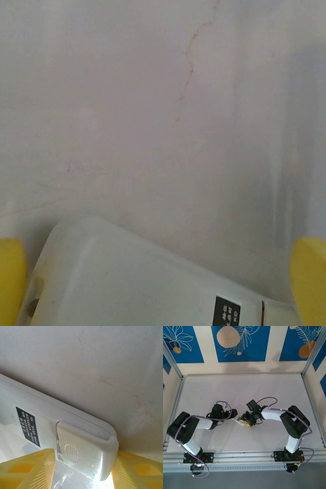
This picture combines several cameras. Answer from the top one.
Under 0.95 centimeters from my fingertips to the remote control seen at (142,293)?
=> Nope
